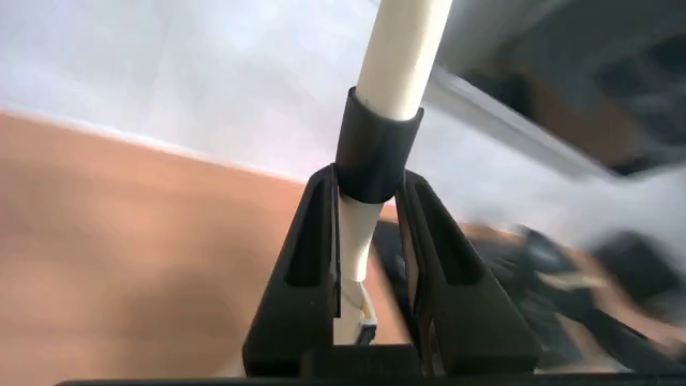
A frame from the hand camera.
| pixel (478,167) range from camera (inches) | 29.1 |
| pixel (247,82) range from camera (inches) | 24.5 |
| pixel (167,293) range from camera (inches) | 18.7 |
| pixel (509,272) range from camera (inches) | 34.0 |
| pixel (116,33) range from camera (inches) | 19.8 |
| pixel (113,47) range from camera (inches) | 20.3 |
